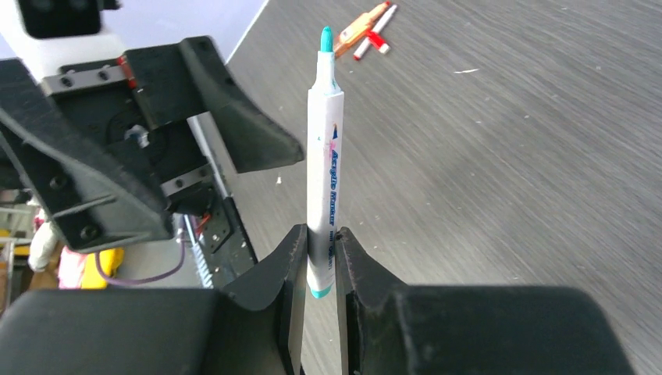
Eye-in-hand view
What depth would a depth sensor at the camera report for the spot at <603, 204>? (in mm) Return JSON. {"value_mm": 262}
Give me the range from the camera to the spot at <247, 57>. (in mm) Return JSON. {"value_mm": 641}
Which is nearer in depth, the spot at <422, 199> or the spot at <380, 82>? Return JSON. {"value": "spot at <422, 199>"}
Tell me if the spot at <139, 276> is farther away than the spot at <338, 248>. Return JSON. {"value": true}
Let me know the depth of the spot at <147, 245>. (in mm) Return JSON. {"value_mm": 750}
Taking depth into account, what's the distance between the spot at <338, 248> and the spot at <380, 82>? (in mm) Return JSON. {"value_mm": 352}
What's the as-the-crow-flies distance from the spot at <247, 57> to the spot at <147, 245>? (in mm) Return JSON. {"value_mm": 464}
